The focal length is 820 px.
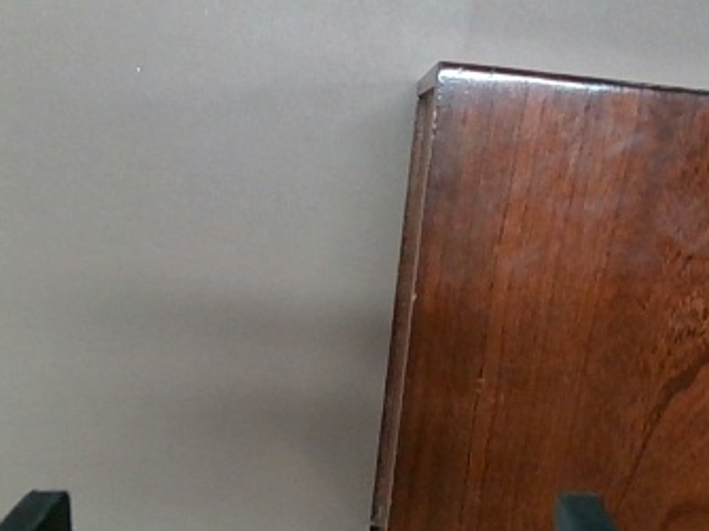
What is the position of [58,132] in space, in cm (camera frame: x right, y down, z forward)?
(-21.6, -9.8, 59.4)

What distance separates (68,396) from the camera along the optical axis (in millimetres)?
627

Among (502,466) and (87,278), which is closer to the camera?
(502,466)

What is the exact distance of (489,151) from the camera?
1.264ft

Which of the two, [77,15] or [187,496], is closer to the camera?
[77,15]

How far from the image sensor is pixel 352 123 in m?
0.590

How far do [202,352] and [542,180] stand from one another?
32.6 cm

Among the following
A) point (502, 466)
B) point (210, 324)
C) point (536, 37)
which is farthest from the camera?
point (210, 324)

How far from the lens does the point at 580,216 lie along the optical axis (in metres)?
0.390

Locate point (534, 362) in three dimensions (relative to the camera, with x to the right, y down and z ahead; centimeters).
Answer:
(8.8, 4.7, 40.3)

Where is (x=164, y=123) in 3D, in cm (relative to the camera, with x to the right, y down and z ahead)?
(-13.8, -10.3, 59.2)

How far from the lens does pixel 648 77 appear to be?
22.90 inches

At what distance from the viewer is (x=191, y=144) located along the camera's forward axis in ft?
1.950

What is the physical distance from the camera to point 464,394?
1.331 feet

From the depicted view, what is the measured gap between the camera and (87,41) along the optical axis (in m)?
0.583

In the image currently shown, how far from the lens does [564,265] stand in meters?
0.394

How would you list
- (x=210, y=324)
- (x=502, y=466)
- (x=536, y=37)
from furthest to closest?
(x=210, y=324) → (x=536, y=37) → (x=502, y=466)

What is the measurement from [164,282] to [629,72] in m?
0.373

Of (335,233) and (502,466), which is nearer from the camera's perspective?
(502,466)

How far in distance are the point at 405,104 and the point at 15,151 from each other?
0.286 meters

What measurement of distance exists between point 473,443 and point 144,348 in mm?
302

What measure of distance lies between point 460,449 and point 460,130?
15.7cm

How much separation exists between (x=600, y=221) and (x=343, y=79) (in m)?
0.258
